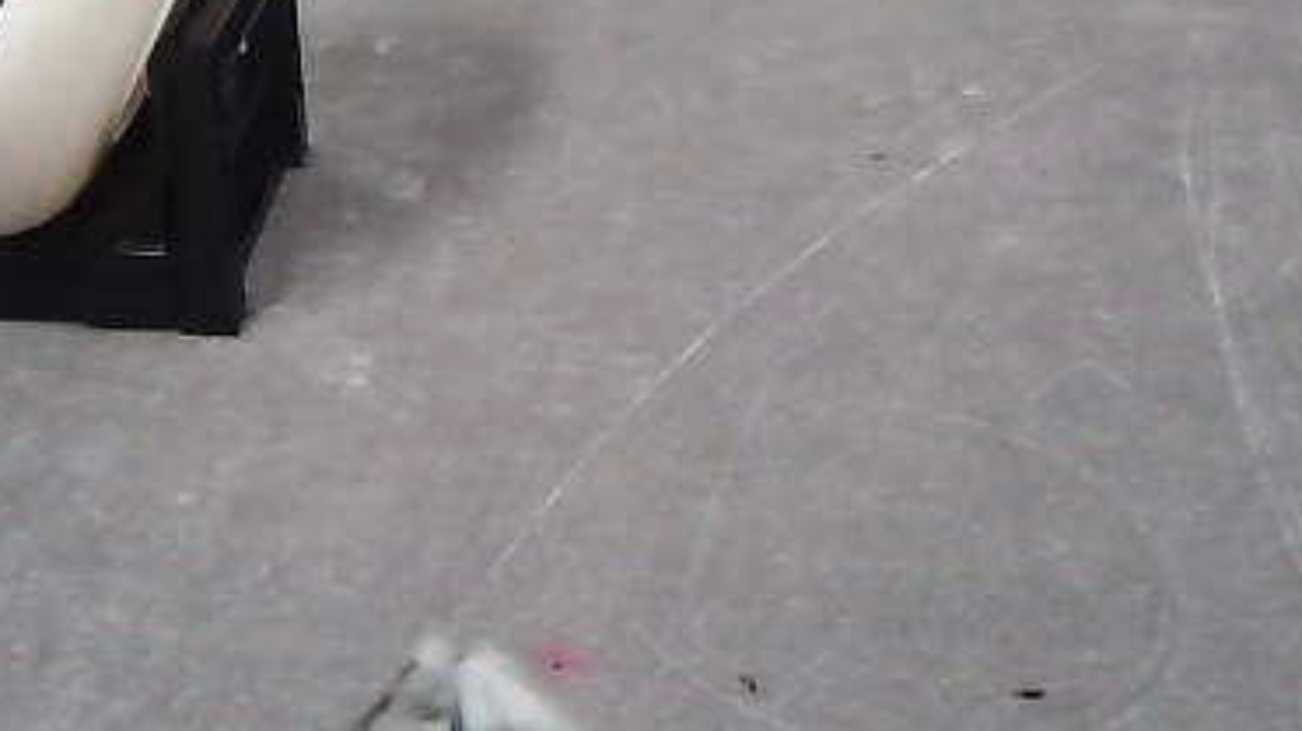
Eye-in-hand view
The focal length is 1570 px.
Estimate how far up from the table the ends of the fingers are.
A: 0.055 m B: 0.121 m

B

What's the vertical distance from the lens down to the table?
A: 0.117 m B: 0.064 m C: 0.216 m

C

